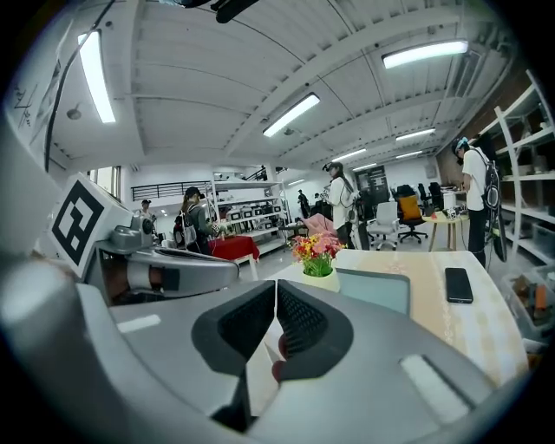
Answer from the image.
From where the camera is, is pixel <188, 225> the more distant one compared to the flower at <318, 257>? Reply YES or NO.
YES
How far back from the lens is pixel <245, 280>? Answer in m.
2.02 meters
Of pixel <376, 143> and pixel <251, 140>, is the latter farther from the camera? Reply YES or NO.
NO
